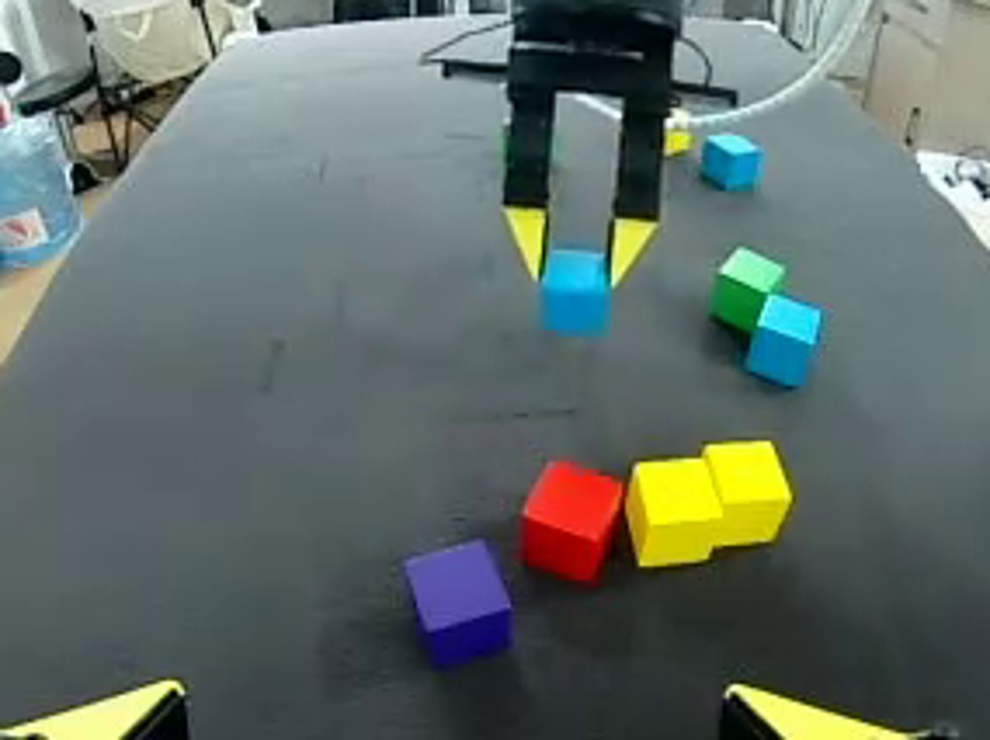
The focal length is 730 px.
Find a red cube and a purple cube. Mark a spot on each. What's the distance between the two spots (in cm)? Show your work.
Red cube: at (574, 502), depth ≈ 27.1 cm
Purple cube: at (460, 588), depth ≈ 24.8 cm
Offset in the image plane ≈ 5.1 cm
Depth offset = 27.1 − 24.8 = 2.3 cm
Straight-line distance = √(offset in the image plane² + depth offset²) = √(5.1² + 2.3²) = 5.6 cm
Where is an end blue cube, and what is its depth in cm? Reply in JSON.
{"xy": [731, 154], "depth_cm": 45.8}
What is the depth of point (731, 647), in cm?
25.4
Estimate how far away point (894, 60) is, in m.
1.696
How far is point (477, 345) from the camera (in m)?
0.378
